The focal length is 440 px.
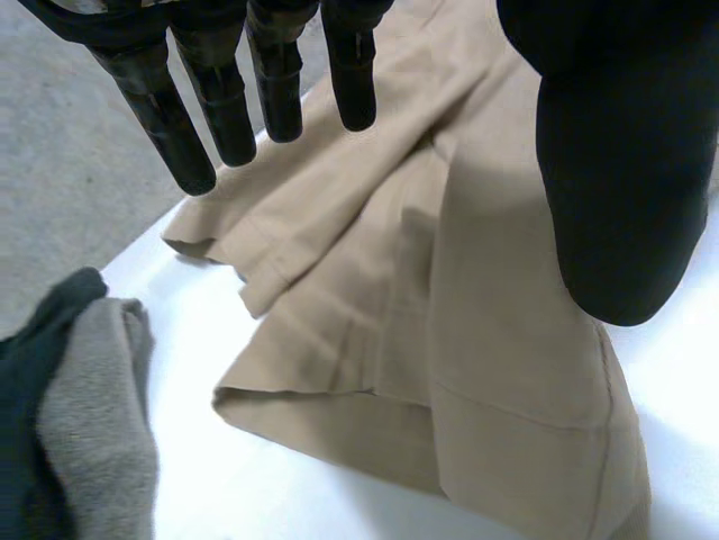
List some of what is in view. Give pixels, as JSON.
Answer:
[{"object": "tan cloth", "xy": [451, 327]}]

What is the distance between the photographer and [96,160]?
60.0cm

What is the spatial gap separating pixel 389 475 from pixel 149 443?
0.155 m

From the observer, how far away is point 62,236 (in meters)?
0.604

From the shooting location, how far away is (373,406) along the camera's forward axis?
194 millimetres

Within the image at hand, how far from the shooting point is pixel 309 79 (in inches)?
28.65

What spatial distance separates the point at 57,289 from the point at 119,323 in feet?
0.198

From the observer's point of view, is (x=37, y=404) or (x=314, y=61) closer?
(x=37, y=404)

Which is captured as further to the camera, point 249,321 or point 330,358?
point 249,321

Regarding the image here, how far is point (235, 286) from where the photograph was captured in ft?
1.132

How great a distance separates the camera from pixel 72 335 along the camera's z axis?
0.291 meters

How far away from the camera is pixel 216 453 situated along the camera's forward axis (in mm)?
224

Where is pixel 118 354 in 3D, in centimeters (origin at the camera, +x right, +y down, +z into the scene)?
(-16.2, 5.4, 29.4)

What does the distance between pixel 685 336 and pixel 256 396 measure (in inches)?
7.73

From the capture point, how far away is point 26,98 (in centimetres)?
54.4

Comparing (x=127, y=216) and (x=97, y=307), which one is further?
(x=127, y=216)

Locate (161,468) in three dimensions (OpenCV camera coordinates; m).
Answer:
(-0.107, 0.105, 0.236)

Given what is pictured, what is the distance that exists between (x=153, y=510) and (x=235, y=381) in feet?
0.234
